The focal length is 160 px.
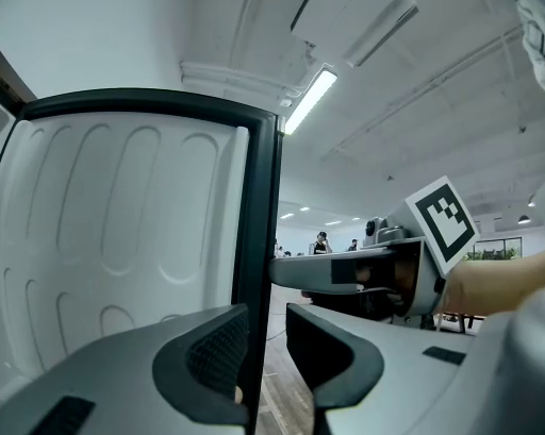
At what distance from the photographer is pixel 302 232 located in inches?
173.20

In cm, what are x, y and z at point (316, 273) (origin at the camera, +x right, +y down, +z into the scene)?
(3.5, 4.4, 12.0)

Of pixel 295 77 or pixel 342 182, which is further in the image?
pixel 342 182

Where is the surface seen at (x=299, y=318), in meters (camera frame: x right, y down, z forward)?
(0.018, 0.065, 0.093)

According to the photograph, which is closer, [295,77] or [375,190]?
[295,77]

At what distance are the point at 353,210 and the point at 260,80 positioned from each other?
372.5 cm

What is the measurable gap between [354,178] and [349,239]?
5.716 feet

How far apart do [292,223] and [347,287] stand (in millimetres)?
4315

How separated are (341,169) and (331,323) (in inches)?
161.63

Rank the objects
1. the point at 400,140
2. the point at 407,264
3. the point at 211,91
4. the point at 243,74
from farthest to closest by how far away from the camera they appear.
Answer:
the point at 400,140 → the point at 211,91 → the point at 243,74 → the point at 407,264

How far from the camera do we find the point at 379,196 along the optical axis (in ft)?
13.575

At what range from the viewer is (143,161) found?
4.93 inches

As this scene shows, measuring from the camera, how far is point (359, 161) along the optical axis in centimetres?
336.9

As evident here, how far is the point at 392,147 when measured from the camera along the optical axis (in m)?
2.687

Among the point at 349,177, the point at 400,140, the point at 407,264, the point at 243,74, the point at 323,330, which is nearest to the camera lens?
the point at 323,330

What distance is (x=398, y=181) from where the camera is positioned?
11.640 ft

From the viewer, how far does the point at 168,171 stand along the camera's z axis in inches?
5.07

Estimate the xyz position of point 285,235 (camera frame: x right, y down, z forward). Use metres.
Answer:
(0.360, 0.487, 4.294)

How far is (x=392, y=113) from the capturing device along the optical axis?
78.81 inches

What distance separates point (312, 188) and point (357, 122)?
1661 millimetres

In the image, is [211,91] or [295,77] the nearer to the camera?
[295,77]

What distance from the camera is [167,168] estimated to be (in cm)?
12.9

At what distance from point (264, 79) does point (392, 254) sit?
1970mm
